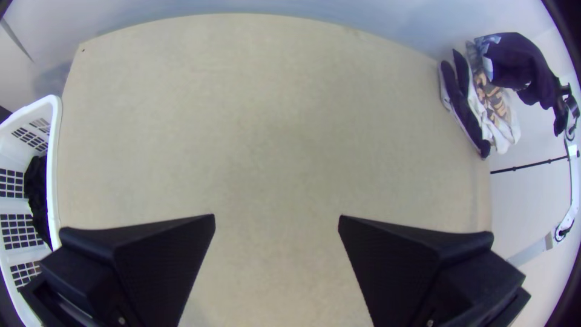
Where along the depth axis is the spot at pixel [307, 245], counting from the camera in centimeters? Number only. -> 27.9
Camera distance of the spot at pixel [298, 314] in centimeters? Number only. -> 26.0
Is the spot at pixel [184, 20] nearer than 20 centimeters to the camera or not? (yes/no) -> no
